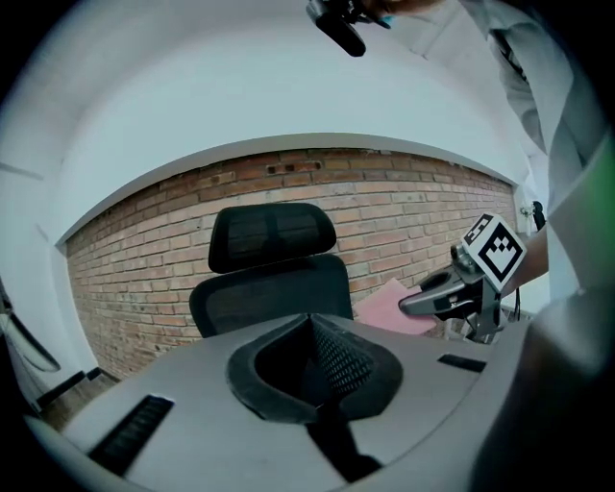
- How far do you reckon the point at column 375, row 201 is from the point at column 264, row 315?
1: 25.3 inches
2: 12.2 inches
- 1
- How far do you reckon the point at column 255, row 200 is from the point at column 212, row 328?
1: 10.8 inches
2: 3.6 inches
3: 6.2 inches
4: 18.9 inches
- 4
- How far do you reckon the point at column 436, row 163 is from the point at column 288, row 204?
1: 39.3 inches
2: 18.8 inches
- 1
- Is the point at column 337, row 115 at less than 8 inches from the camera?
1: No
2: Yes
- 1
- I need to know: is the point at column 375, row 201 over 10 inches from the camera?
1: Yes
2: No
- 1
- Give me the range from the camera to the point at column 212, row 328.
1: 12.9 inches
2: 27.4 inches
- 1
